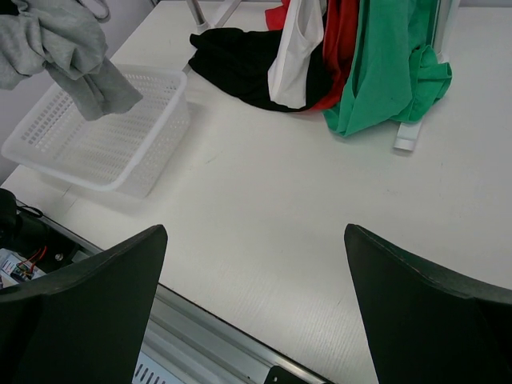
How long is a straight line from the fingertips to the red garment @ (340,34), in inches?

about 14.2 in

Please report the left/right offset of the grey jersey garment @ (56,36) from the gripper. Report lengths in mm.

262 mm left

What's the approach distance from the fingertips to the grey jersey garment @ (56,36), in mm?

about 338 mm

